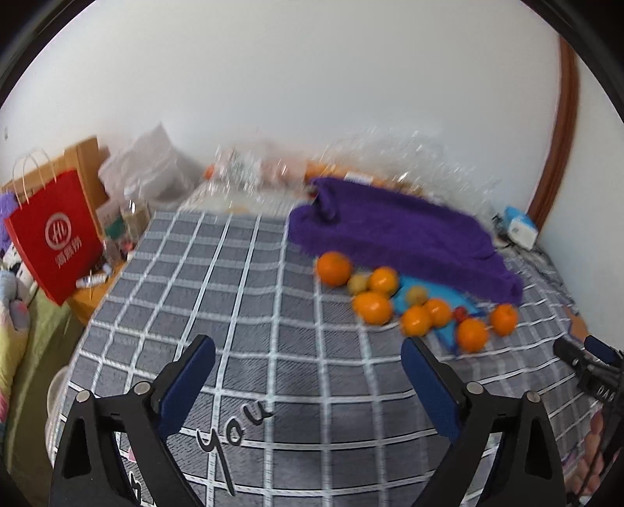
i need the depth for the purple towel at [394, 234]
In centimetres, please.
36.6 centimetres.
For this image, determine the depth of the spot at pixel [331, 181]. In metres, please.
0.435 metres.
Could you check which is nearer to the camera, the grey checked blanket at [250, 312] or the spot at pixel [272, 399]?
The spot at pixel [272, 399].
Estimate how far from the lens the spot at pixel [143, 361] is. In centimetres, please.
16.6 centimetres.
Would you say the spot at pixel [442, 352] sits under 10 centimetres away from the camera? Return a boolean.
False
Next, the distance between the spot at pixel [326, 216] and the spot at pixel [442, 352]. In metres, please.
0.236 metres.
